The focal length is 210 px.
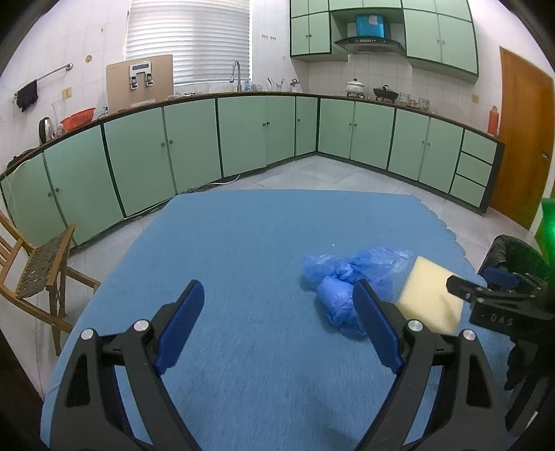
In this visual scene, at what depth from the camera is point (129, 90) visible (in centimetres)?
99.0

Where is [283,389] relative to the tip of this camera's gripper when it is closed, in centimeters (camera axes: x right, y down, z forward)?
(0.3, 9.6, 0.5)

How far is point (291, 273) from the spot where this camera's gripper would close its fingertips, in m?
0.119

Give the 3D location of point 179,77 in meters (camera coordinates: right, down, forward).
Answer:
(-0.933, -1.393, 1.447)

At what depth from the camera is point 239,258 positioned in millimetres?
269

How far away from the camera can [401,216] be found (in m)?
0.349

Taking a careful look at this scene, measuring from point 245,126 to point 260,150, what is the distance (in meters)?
0.297

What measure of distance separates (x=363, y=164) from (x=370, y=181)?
42.7 cm

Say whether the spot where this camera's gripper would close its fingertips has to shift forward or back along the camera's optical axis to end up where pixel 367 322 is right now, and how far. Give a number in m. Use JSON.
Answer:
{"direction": "back", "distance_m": 0.045}

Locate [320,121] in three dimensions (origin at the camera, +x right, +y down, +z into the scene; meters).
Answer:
(0.492, -1.273, 2.322)

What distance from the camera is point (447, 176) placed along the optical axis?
1.532m

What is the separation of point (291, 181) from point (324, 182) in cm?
28.9

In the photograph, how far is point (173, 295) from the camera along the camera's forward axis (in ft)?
0.702

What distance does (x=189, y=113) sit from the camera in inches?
49.61

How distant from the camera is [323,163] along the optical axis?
2.275m

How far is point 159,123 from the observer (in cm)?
113.9

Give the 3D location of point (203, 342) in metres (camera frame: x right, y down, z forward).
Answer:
(-0.072, 0.109, 0.169)

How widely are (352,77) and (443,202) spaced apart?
6.352ft

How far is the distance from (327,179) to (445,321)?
1.834m

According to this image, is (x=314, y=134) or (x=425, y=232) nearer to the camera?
(x=425, y=232)

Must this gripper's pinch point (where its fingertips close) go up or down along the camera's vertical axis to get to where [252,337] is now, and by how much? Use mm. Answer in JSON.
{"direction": "down", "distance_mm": 67}

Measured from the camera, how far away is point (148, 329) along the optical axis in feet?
0.197

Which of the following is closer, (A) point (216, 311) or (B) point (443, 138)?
(A) point (216, 311)

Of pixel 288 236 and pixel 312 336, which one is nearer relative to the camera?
pixel 312 336

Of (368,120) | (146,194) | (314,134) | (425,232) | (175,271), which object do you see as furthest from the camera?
(314,134)

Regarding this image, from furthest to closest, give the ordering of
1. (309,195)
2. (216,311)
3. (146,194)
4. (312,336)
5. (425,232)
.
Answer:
(146,194), (309,195), (425,232), (216,311), (312,336)

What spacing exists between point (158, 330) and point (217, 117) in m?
1.689
